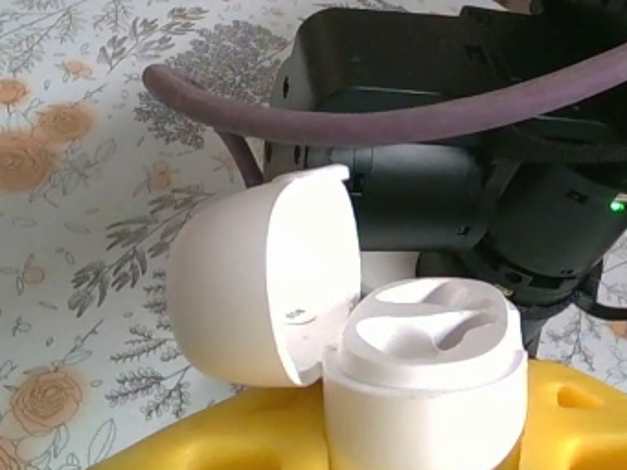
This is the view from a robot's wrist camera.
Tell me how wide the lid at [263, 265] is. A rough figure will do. Close to 2 cm.
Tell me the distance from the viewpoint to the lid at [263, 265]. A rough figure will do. Its depth is about 7 cm.
